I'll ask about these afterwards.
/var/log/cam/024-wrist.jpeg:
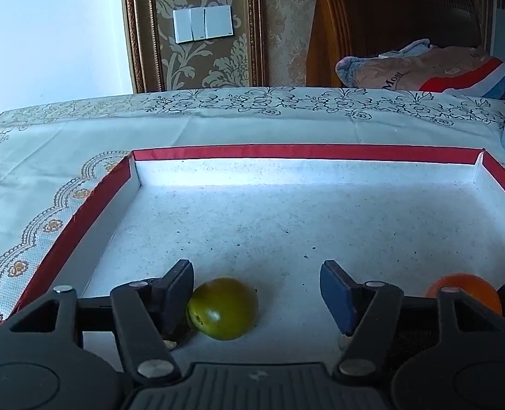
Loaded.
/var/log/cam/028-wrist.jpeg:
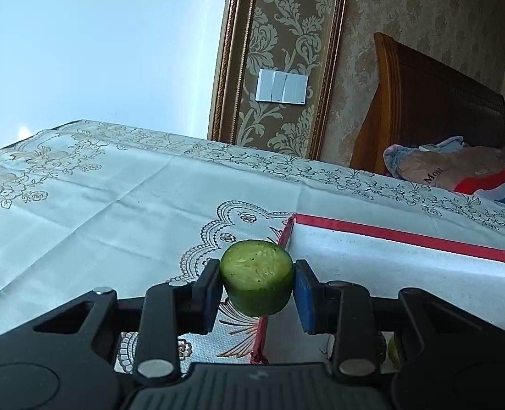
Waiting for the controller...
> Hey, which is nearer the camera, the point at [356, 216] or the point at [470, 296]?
the point at [470, 296]
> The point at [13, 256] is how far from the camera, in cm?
25.3 cm
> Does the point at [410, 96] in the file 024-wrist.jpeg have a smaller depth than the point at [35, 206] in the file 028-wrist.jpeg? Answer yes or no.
no
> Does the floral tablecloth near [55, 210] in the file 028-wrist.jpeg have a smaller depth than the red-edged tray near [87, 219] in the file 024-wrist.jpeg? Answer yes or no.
no
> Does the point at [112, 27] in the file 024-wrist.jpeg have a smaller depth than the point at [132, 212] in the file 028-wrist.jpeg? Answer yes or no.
no
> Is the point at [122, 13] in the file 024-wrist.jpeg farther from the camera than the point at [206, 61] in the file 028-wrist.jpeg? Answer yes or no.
no
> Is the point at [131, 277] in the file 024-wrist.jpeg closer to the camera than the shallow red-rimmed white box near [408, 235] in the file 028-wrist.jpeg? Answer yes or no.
yes
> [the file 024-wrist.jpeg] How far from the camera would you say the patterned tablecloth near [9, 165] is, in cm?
35.8 cm
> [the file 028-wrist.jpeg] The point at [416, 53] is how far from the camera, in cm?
123.4 cm
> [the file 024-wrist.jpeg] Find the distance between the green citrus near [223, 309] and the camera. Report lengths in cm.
15.3 cm
